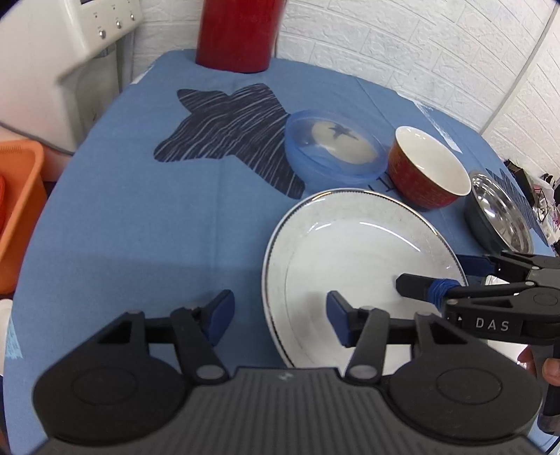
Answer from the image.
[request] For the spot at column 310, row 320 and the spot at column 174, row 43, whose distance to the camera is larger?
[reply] The spot at column 174, row 43.
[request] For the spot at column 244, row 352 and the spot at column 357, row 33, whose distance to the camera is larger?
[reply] The spot at column 357, row 33.
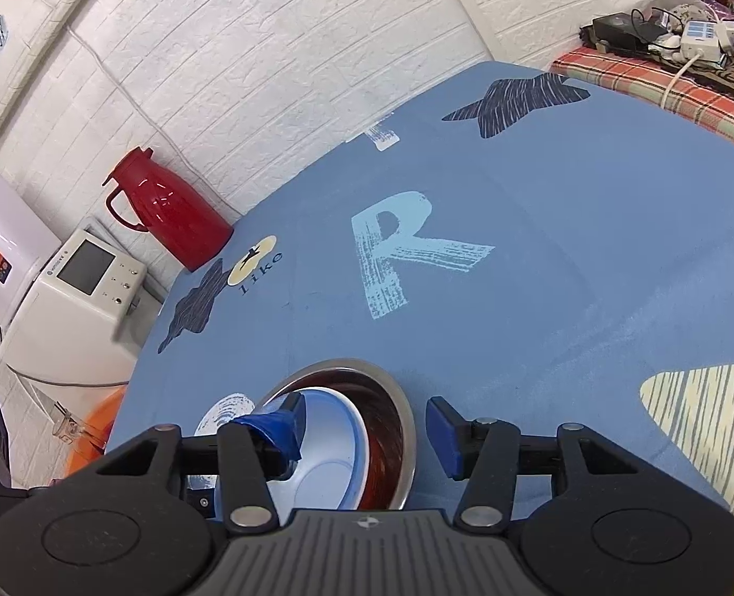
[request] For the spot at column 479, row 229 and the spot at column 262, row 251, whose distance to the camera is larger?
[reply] The spot at column 262, row 251.
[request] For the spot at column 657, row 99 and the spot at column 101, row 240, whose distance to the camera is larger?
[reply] The spot at column 101, row 240.
